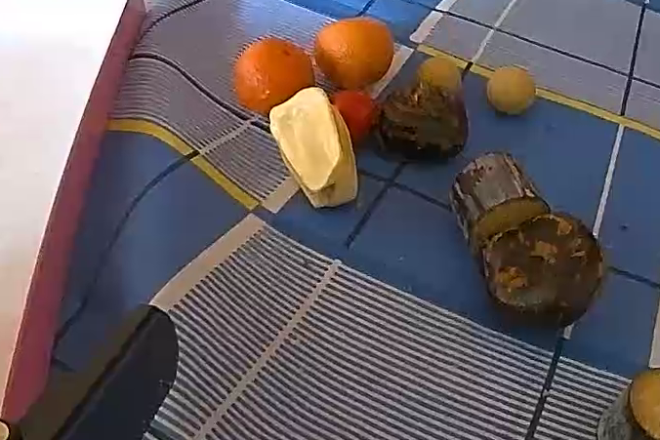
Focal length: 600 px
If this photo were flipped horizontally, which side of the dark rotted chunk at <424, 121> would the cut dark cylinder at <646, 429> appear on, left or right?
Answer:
left
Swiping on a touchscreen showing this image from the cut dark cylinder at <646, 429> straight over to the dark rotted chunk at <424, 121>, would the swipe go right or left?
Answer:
left
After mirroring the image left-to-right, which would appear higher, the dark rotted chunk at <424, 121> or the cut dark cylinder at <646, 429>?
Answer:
the dark rotted chunk
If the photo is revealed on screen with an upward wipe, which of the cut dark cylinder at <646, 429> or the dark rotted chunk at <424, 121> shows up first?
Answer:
the cut dark cylinder
